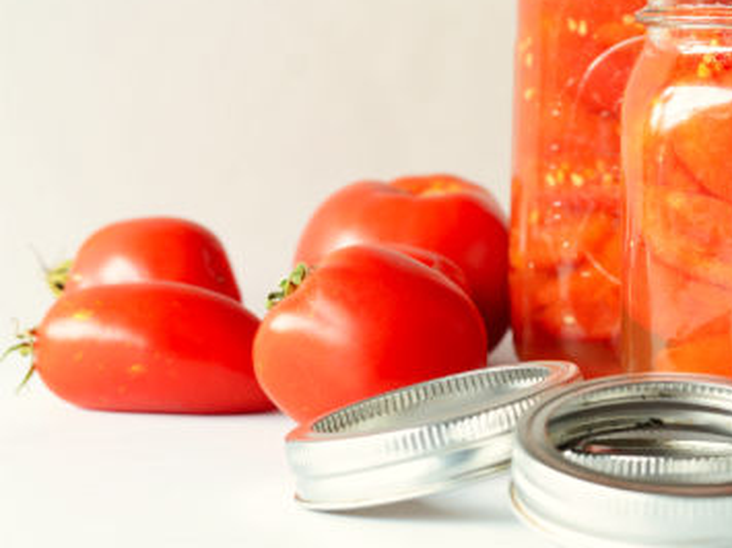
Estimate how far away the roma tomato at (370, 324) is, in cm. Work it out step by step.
Edge pixels: (253, 369), (471, 299)
True span ≈ 6.2 cm
Span in the image = √((471 - 253)² + (369 - 299)²) = 229 px
Focal length ≈ 2660 px
Depth = focal length · true span / span in the image = 2660 · 6.2 / 229 = 72.0 cm
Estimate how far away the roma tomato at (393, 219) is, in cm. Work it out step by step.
Edge pixels: (303, 227), (510, 320)
True span ≈ 7.0 cm
Span in the image = √((510 - 303)² + (320 - 227)²) = 227 px
Depth = focal length · true span / span in the image = 2660 · 7.0 / 227 = 82.0 cm
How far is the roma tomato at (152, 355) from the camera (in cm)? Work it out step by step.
Edge pixels: (31, 348), (252, 348)
True span ≈ 6.2 cm
Span in the image = 252 - 31 = 221 px
Depth = focal length · true span / span in the image = 2660 · 6.2 / 221 = 74.6 cm
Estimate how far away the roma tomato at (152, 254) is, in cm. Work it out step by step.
Edge pixels: (67, 271), (238, 284)
True span ≈ 5.2 cm
Span in the image = √((238 - 67)² + (284 - 271)²) = 171 px
Depth = focal length · true span / span in the image = 2660 · 5.2 / 171 = 80.9 cm
